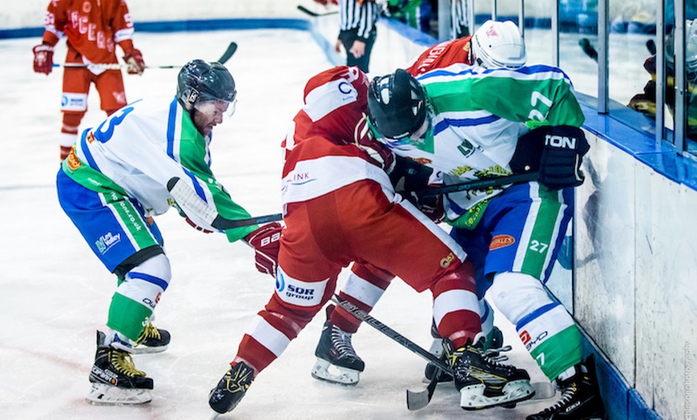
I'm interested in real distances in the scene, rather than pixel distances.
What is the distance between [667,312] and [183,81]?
1.79 meters

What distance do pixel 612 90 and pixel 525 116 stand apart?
0.89 meters

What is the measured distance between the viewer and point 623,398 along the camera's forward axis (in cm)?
430

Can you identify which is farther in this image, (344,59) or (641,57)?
(344,59)

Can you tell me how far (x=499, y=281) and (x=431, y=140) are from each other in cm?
37

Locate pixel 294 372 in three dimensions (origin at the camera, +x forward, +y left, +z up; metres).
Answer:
(5.43, 0.15, -0.45)

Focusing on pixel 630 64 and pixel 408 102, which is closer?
pixel 408 102

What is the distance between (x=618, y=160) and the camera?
14.3ft

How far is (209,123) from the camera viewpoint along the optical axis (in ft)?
17.1

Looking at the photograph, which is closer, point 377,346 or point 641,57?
point 641,57

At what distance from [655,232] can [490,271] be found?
70 cm

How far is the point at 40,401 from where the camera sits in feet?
17.2

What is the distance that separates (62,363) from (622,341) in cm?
197

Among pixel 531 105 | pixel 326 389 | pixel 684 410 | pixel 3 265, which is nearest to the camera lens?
pixel 684 410

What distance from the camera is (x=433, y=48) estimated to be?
6.04 metres

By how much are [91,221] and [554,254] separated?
1.34 m

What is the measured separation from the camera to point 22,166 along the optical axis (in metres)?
11.3

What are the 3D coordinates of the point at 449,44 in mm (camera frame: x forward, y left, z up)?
(6016, -309, 508)

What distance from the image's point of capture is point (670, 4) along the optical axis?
4184 mm

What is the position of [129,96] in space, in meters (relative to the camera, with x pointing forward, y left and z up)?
(15.84, 1.77, 0.92)

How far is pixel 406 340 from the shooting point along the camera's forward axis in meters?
4.91

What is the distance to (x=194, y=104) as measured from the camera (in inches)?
203

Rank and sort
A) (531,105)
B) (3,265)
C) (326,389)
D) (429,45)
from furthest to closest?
(429,45)
(3,265)
(326,389)
(531,105)
